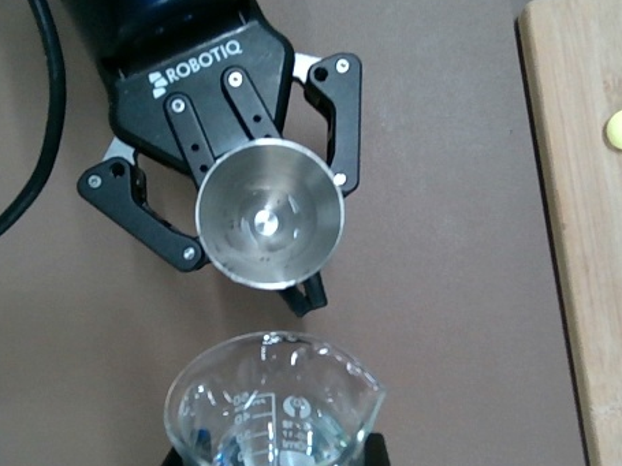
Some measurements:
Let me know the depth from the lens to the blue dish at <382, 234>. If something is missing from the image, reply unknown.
unknown
